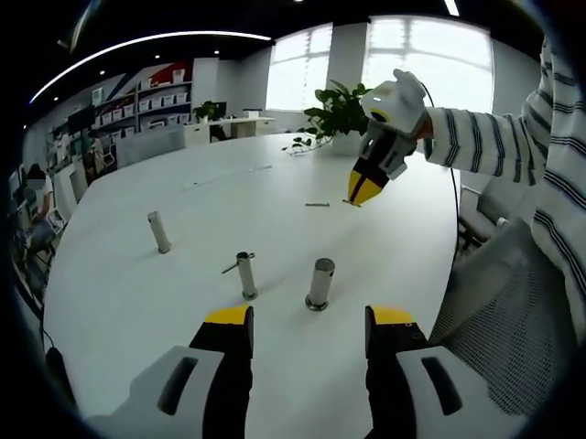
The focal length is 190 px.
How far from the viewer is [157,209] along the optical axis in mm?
339

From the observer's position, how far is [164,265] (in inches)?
8.76

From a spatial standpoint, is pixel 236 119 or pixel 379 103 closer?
pixel 379 103

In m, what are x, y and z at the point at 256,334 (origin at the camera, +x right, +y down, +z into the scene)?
(-0.050, 0.113, 0.171)

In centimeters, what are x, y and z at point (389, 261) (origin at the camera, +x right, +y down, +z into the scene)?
(13.2, 5.9, 28.3)

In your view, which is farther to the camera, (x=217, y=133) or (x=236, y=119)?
(x=217, y=133)

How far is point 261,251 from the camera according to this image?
10.91 inches

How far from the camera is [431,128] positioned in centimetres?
20.2

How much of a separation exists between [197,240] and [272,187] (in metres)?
0.243

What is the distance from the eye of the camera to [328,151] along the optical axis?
88.8 cm

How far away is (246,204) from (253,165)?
27.8 cm

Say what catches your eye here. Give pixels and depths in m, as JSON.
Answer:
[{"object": "plant", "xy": [333, 110], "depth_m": 0.738}]

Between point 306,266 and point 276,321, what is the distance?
0.305 feet

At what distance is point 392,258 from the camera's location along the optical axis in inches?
11.39

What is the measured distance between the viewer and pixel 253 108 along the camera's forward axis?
3.920 meters

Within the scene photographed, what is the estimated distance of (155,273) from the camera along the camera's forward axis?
0.676 ft

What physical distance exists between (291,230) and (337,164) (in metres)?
0.470
